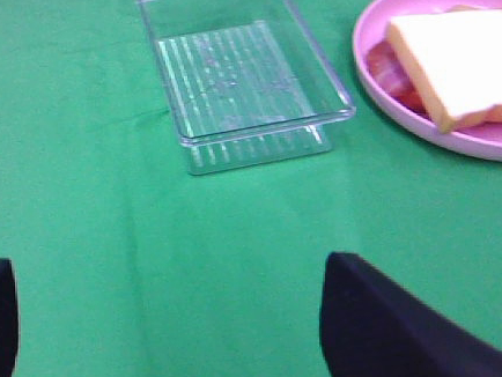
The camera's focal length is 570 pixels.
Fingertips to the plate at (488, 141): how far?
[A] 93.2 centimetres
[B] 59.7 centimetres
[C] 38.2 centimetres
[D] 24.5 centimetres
[C]
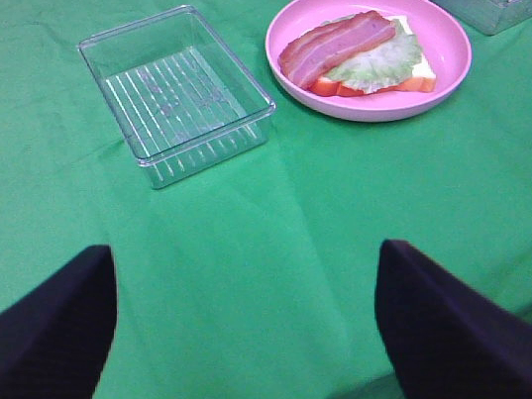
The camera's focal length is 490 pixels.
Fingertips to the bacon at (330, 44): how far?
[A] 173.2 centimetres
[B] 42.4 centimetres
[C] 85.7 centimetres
[B]
